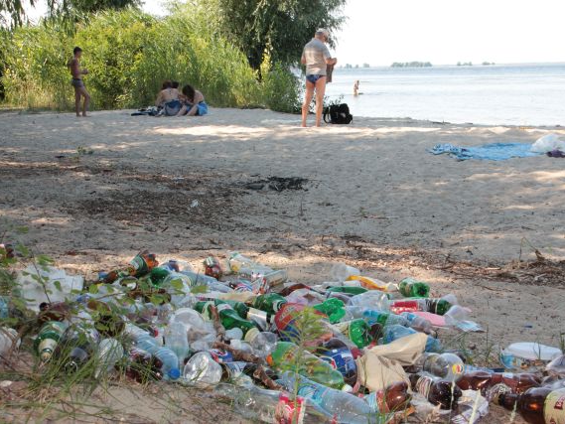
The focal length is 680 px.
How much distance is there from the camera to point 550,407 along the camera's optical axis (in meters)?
2.83

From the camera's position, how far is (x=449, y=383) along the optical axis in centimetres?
300

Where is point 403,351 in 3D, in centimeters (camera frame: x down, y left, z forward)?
(67, -59, 329)

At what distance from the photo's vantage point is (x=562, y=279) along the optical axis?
5.46 metres

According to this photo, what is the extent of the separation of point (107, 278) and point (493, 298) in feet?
8.72

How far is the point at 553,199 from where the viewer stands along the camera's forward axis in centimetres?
810

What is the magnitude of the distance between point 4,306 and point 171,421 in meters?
1.08

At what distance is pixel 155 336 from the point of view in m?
3.23

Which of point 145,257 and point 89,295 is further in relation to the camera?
point 145,257

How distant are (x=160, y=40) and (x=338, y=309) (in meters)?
17.0

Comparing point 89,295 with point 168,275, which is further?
point 168,275

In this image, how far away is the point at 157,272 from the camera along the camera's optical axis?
165 inches

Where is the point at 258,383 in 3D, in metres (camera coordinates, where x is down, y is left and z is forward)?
(0.75, 0.10, 2.97)

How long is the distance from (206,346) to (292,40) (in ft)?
68.5

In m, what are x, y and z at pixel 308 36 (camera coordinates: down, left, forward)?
(-6.02, -0.88, 23.24)

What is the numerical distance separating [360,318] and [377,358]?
67 centimetres

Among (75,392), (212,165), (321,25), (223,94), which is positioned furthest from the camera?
(321,25)

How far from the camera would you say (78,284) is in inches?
152

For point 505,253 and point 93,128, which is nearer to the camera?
point 505,253

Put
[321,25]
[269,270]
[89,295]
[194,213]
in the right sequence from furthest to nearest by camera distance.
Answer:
[321,25] > [194,213] > [269,270] > [89,295]

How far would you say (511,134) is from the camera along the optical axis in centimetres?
1197

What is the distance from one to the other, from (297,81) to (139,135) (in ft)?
24.7

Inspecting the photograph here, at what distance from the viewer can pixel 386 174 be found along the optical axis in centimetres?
939
